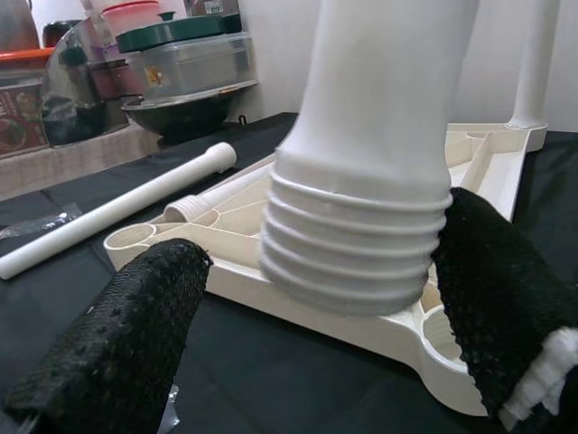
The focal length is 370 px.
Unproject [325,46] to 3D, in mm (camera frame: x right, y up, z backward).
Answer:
(8, 37, -81)

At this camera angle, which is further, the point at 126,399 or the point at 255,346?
the point at 255,346

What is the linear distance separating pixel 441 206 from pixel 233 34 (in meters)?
1.072

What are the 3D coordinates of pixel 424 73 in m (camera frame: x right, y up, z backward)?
(0.028, 0.029, -0.076)

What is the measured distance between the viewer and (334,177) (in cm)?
7.7

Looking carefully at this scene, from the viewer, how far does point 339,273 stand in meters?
0.079

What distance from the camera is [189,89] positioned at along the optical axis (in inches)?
38.20

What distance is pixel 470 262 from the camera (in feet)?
0.241

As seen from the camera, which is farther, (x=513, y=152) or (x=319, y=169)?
(x=513, y=152)

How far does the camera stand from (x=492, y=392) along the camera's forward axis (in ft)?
0.219

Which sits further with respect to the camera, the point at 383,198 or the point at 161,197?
the point at 161,197

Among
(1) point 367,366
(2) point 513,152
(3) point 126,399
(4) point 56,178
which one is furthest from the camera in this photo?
(4) point 56,178

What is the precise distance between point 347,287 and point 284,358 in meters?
0.211

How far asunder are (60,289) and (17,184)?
2.715ft

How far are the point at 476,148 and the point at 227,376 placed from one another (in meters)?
0.475

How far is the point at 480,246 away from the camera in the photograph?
0.072 meters

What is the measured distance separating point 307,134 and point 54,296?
40.9cm

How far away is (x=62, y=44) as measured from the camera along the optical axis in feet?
3.672

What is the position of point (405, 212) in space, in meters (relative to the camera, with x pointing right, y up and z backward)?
(0.024, 0.001, -0.076)

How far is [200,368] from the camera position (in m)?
0.272

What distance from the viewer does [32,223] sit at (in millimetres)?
544

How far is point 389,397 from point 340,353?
0.047 m

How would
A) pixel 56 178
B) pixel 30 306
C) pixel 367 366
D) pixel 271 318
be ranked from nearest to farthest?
1. pixel 367 366
2. pixel 271 318
3. pixel 30 306
4. pixel 56 178
